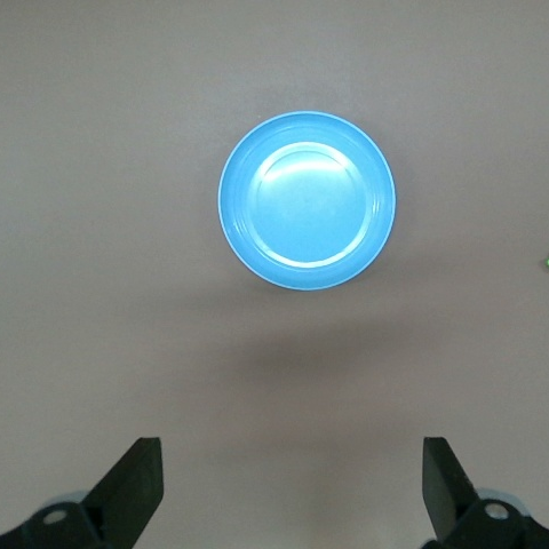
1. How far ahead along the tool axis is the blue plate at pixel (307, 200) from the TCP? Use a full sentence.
To be level with the blue plate at pixel (307, 200), the gripper must still advance 14.1 inches.
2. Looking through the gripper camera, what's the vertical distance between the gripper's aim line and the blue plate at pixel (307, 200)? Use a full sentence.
In the gripper frame, the vertical correction needed to align with the blue plate at pixel (307, 200) is 4.8 inches up.
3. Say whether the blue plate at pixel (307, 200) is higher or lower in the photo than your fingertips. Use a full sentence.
The blue plate at pixel (307, 200) is higher in the photo.
